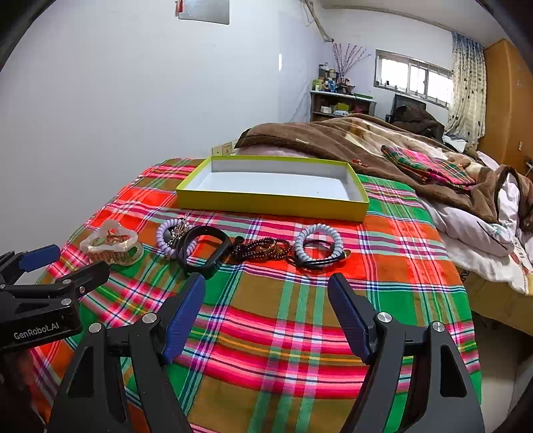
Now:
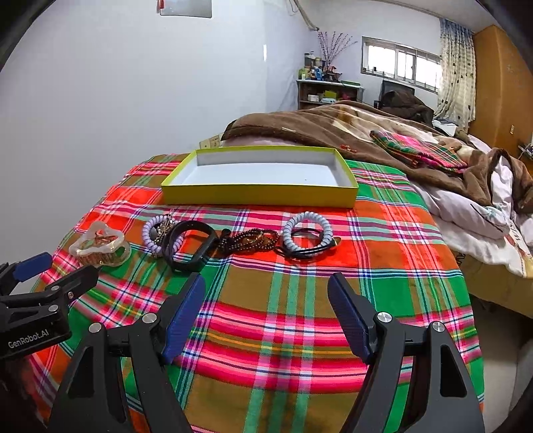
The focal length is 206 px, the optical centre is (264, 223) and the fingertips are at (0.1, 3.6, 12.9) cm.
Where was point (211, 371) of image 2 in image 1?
[220, 373]
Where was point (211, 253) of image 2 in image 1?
[224, 259]
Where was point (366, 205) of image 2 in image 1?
[375, 219]
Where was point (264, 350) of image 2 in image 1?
[272, 355]
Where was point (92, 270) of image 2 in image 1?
[104, 267]
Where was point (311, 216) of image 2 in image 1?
[323, 229]
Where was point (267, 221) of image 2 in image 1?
[280, 231]
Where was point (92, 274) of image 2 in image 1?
[104, 271]
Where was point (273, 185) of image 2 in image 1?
[287, 196]
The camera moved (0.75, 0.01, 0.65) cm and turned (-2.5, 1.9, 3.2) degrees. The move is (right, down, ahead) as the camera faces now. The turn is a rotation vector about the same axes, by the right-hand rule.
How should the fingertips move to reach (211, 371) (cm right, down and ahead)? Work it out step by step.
In image 1: (220, 373)
Lens distortion: too large to triangulate
Depth ≈ 11.6 cm
Right of the camera ≈ -3.8 cm
Down from the camera ≈ 10.6 cm
From the fingertips = (right, down, depth) - fingertips = (-3.8, 10.6, 11.6) - (0.1, 3.6, 12.9) = (-3.9, 7.0, -1.3) cm
Between the fingers? no
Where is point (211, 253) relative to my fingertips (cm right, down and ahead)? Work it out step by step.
In image 1: (224, 259)
Lens distortion: small
With the camera's turn undone = (224, 259) rotated by (2.5, -1.9, -3.2) degrees = (219, 252)
Parallax in x = 219 - 211 = 8 px, too small to triangulate
Depth ≈ 20.5 cm
Right of the camera ≈ -5.5 cm
Down from the camera ≈ 3.0 cm
From the fingertips = (right, down, depth) - fingertips = (-5.5, 3.0, 20.5) - (0.1, 3.6, 12.9) = (-5.6, -0.6, 7.6) cm
Between the fingers? no
